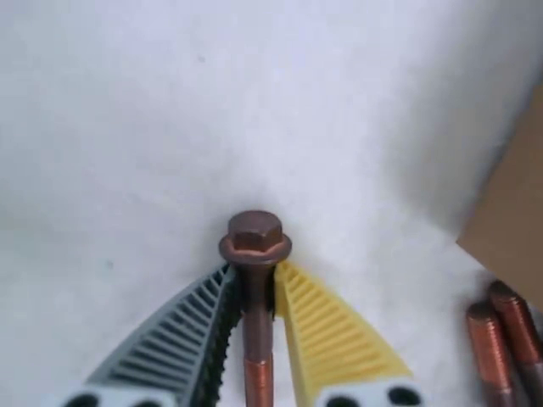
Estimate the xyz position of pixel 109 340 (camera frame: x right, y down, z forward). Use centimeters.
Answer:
(-5.7, 4.7, 13.5)

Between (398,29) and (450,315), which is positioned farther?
(450,315)

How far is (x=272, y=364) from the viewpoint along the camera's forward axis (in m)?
0.131

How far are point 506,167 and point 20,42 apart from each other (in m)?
0.141

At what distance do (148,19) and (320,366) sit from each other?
98mm

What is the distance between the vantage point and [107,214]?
0.392 feet

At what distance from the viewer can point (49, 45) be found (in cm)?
10.4

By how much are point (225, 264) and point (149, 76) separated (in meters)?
0.059

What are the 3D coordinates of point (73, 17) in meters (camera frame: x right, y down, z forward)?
(-0.053, -0.050, 0.102)

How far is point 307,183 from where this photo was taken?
0.387 ft

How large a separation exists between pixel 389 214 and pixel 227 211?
0.051m

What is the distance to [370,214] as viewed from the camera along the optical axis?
0.122 metres

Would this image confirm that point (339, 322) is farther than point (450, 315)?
No

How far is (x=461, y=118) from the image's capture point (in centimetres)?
11.3

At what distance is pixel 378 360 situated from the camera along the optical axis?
8.7 centimetres

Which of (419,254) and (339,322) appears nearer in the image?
(339,322)

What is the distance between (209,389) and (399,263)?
0.241ft

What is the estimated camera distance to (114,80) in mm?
107

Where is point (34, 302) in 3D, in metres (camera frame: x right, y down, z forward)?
(-0.080, 0.033, 0.129)

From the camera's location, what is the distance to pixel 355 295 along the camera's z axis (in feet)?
0.430

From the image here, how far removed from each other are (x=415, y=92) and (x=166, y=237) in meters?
0.087
